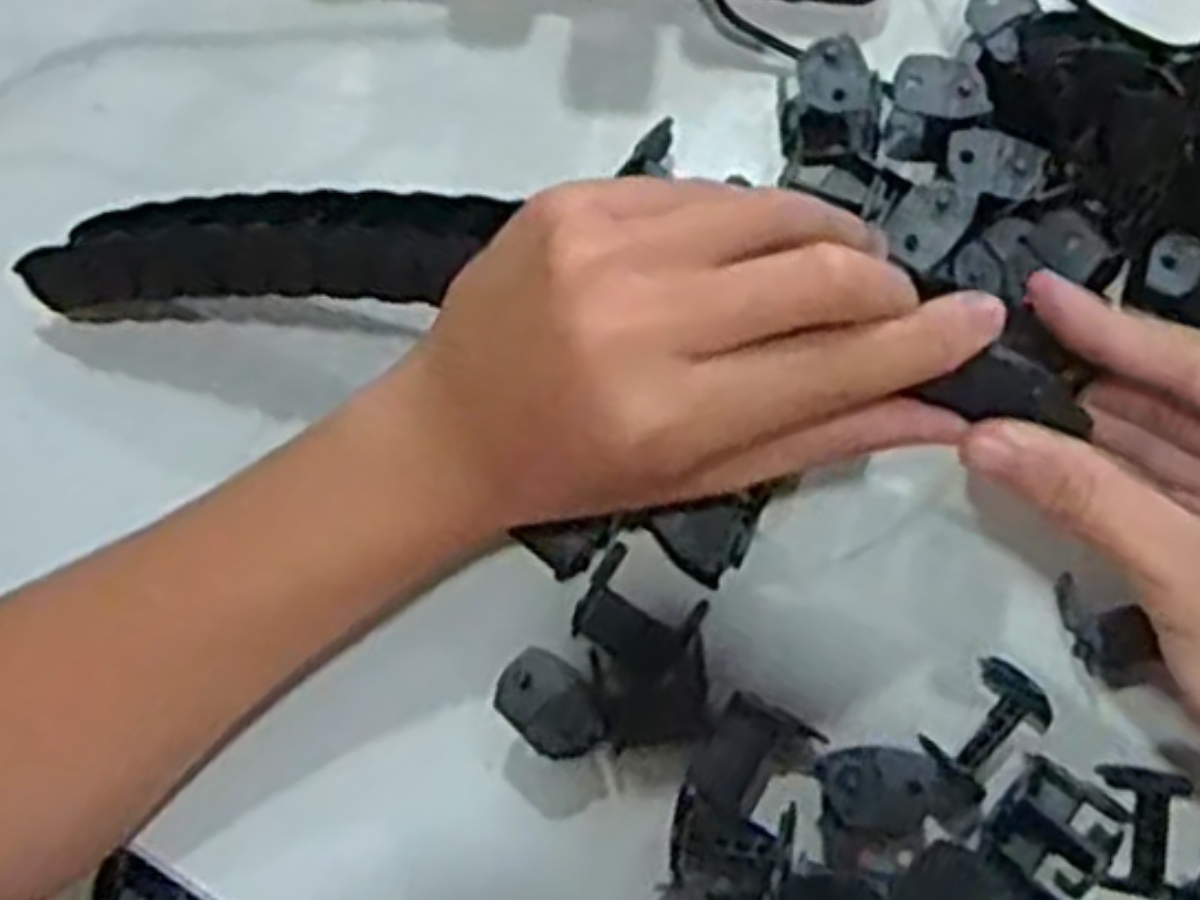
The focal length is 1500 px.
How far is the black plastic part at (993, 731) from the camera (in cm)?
39.3
